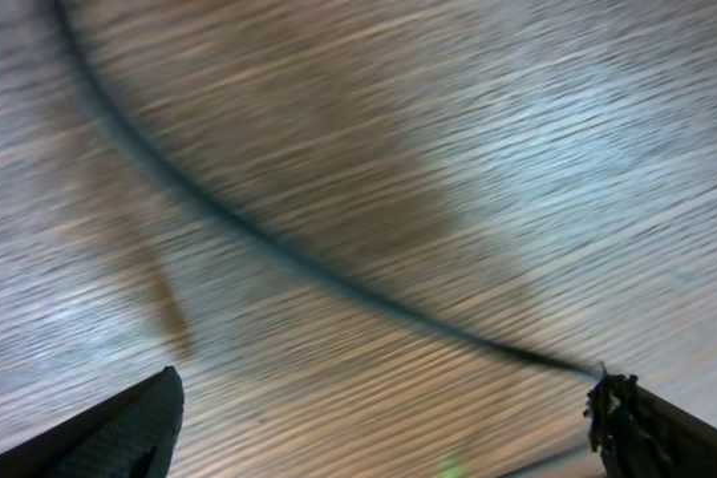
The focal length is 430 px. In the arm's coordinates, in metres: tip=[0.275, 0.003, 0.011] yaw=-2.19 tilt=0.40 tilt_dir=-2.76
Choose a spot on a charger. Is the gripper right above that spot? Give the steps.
Charger: pixel (302, 259)
Spot straight below the gripper: (357, 314)
Offset right in the image ~ -0.011 m
Offset up in the image ~ 0.021 m
Image right, in the arm's axes = (cos(yaw), sin(yaw)) = (cos(-2.19), sin(-2.19)) = (-0.580, -0.814)
Image up, in the arm's axes = (-sin(yaw), cos(yaw)) = (0.814, -0.580)
Move = offset right * image right + offset up * image up = -0.011 * (-0.580, -0.814) + 0.021 * (0.814, -0.580) = (0.023, -0.003) m
Goal = tip + move = (0.275, 0.003) + (0.023, -0.003) = (0.298, 0.000) m
Length of the move = sqrt(0.023**2 + (-0.003)**2) = 0.023 m
Lined up (within 0.02 m)? 0.023 >= 0.02, so no
